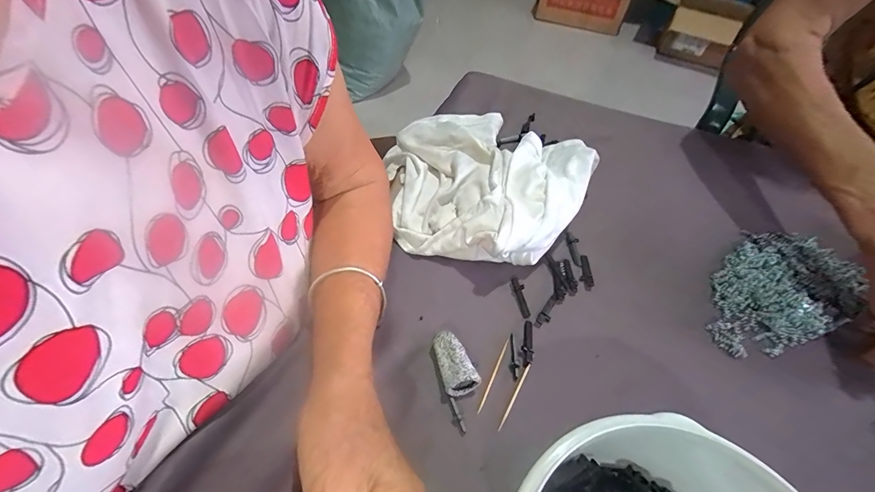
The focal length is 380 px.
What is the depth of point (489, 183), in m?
0.364
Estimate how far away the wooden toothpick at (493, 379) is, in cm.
28.6
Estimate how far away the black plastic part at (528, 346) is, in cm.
30.2
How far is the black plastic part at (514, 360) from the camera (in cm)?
29.4
